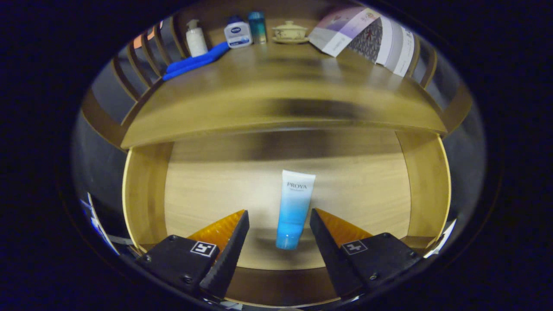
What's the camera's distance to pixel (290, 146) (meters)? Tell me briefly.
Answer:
It's 0.23 meters away.
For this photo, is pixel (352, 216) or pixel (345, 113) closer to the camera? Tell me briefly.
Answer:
Looks like pixel (345, 113).
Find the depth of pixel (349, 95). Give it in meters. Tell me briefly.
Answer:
Maybe 0.12 meters.
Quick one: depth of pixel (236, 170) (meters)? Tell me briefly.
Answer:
Close to 0.22 meters.
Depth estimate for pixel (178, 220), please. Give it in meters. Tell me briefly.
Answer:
About 0.17 meters from the camera.
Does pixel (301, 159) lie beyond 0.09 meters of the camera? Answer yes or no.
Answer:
yes
